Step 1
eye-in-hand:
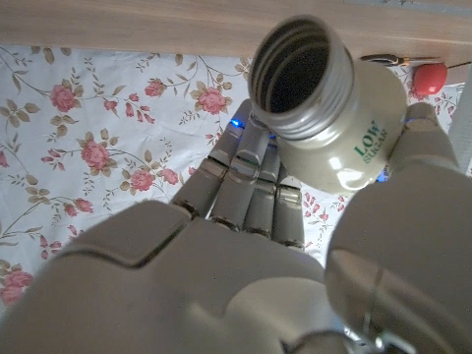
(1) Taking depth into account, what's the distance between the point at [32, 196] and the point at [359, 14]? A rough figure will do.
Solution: 71 cm
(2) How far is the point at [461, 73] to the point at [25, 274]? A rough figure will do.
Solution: 120 cm
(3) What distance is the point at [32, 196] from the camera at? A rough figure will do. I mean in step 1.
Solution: 53 cm
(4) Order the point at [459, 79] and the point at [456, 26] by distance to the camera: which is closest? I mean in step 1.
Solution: The point at [456, 26]
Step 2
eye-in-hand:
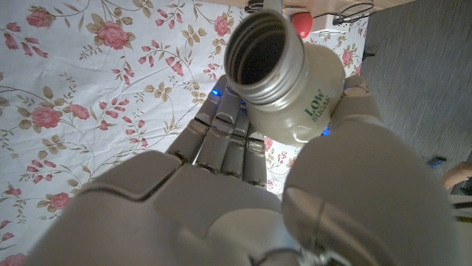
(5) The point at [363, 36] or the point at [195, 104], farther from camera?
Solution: The point at [363, 36]
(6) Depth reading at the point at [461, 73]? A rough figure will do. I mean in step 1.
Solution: 53 cm
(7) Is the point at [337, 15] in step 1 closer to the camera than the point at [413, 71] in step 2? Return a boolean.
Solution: True
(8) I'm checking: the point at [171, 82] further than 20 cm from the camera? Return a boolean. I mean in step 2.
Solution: True
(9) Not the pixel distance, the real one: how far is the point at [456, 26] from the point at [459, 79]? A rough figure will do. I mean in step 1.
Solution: 33 cm
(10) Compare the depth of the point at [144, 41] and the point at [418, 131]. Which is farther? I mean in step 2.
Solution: The point at [418, 131]
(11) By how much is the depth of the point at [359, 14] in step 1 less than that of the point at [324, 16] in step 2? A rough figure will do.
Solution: 29 cm
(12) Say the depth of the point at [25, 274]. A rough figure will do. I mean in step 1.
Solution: 56 cm
